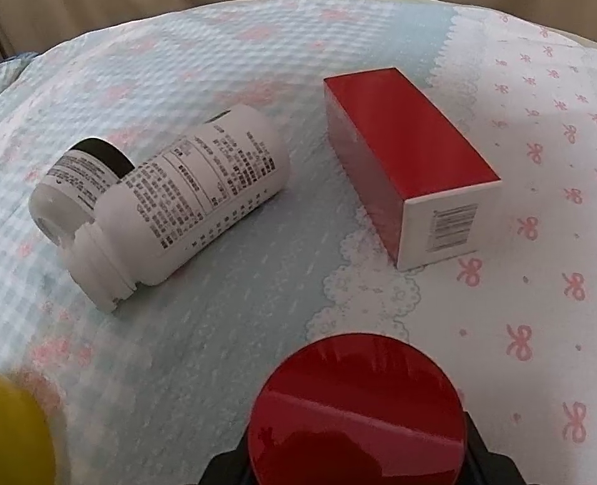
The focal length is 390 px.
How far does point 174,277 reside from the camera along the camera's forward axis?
0.544 feet

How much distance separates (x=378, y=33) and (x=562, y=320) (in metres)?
0.316

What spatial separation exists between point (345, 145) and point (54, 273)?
0.557ft

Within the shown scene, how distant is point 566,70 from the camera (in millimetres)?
266

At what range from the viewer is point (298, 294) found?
150 mm

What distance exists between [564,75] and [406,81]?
0.205m

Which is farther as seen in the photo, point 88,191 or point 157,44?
point 157,44

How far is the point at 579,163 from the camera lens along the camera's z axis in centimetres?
18.0

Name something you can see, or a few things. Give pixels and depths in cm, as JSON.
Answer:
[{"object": "round red-lidded jar", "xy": [358, 435], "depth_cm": 8.0}, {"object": "red box", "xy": [408, 173], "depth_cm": 13.5}]

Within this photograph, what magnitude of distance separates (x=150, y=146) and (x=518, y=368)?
24.8cm

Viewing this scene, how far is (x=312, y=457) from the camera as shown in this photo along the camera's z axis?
0.079 metres

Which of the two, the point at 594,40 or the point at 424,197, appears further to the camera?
the point at 594,40

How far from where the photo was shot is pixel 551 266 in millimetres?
138

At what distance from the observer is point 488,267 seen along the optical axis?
14.4 cm

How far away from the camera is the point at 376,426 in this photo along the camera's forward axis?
8.0cm

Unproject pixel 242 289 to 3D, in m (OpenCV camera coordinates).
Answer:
(-0.023, 0.019, 0.156)

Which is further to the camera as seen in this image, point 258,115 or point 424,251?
point 258,115

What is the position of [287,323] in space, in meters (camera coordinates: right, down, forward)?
(-0.004, 0.030, 0.143)
